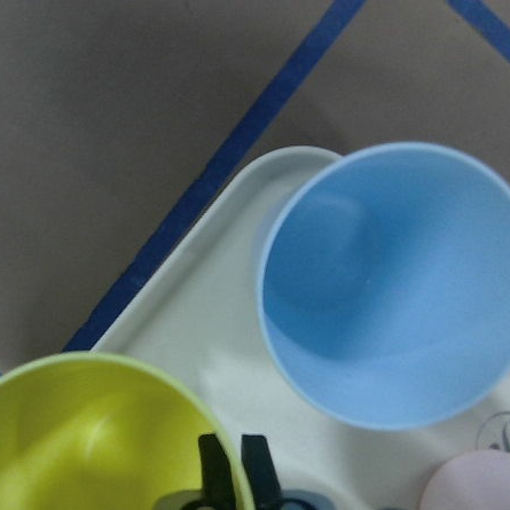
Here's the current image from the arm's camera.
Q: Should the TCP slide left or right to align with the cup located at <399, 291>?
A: right
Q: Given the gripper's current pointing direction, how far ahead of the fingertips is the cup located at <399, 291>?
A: 1.5 in
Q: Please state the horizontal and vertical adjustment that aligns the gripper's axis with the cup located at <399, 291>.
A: right: 2.5 in, up: 1.9 in
